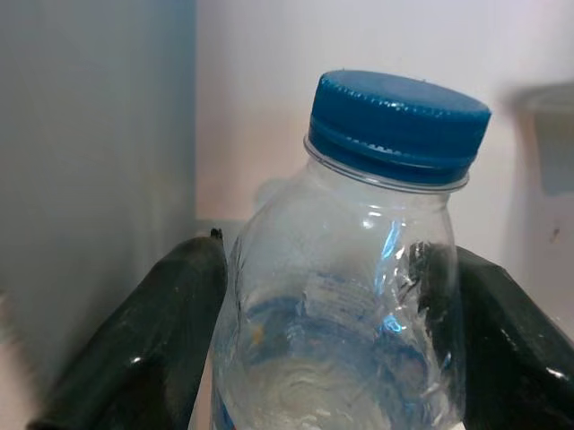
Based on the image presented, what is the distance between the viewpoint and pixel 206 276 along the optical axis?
0.076 m

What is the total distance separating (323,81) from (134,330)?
0.053 meters

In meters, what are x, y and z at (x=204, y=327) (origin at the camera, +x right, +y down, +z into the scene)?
(-0.018, 0.025, 0.079)

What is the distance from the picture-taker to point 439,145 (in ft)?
0.200

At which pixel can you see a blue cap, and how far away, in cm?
(395, 121), 6.0 cm

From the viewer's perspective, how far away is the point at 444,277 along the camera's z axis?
2.98 inches

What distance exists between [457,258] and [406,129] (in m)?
0.033

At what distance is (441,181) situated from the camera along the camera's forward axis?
68 millimetres

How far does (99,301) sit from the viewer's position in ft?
0.217

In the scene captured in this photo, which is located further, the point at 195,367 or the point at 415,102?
the point at 195,367

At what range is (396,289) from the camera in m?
0.074

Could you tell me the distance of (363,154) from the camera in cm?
6.6

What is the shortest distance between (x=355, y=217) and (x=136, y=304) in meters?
0.045

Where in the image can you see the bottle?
(341, 323)

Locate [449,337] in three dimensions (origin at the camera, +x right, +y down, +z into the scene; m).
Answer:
(0.033, 0.025, 0.074)

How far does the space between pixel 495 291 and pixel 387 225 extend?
2.3 centimetres

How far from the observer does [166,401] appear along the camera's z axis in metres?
0.069
